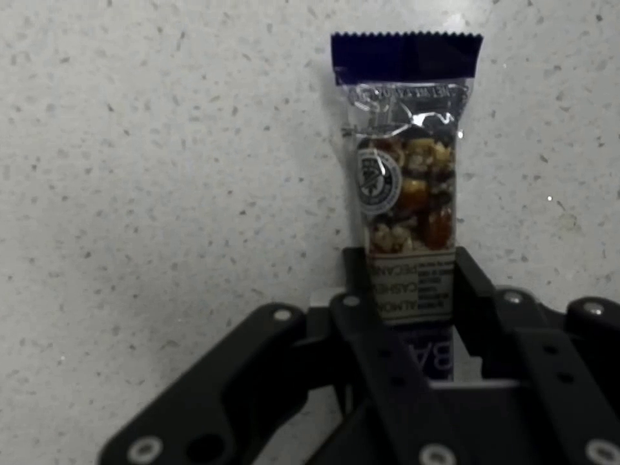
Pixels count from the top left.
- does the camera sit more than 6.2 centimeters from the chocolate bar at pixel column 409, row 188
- yes
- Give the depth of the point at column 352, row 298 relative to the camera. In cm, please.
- 13.0 centimeters
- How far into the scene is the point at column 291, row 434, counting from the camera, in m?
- 0.190 meters
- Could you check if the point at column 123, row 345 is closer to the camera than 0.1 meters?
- no
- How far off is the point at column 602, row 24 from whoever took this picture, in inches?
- 6.0 inches
